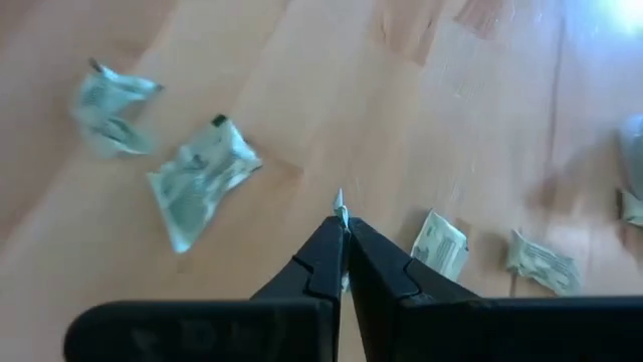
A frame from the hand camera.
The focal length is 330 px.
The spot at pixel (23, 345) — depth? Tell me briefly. The spot at pixel (23, 345) lies at roughly 4 inches from the camera.
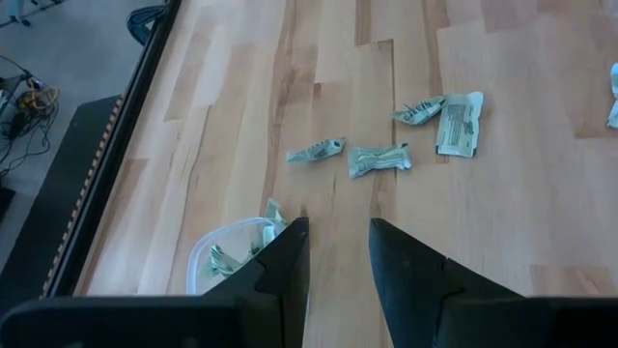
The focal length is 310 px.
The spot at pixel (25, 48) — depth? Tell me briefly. The spot at pixel (25, 48) lies at roughly 118 inches from the camera.
